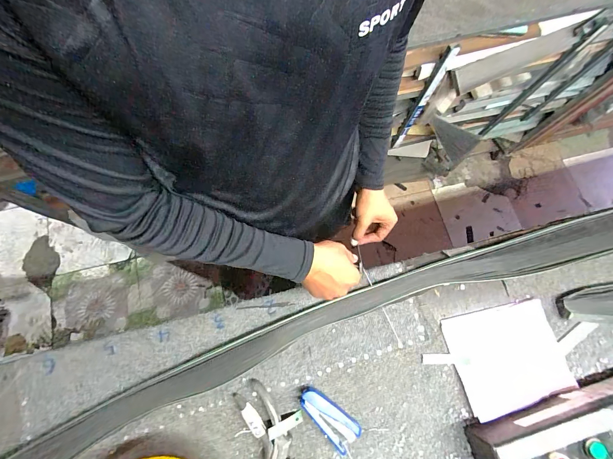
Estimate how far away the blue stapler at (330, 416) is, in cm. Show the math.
Opposite edges: (306, 386), (352, 442)
Physical span ≈ 12.4 cm
Apparent span = √((352 - 306)² + (442 - 386)²) = 72 px
Focal length ≈ 300 px
Distance = focal length · physical span / apparent span = 300 · 12.4 / 72 = 51.7 cm
